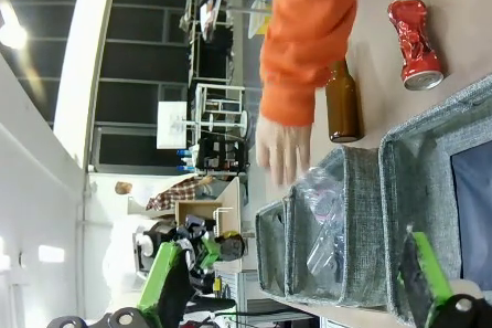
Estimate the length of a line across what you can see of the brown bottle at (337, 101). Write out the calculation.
Physical size ≈ 5.2 cm
Opposite edges: (327, 103), (356, 99)
Size in the image = √((356 − 327)² + (103 − 99)²) = 29 px
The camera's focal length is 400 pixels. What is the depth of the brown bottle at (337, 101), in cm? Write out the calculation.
Depth = focal length × physical size ÷ size in the image = 400 × 5.2 ÷ 29 = 71.7 cm
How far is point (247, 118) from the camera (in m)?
4.524
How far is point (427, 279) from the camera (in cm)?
11.0
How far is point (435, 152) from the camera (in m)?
0.465
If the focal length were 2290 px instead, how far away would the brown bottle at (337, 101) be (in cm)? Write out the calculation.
Depth = focal length × physical size ÷ size in the image = 2290 × 5.2 ÷ 29 = 410.6 cm
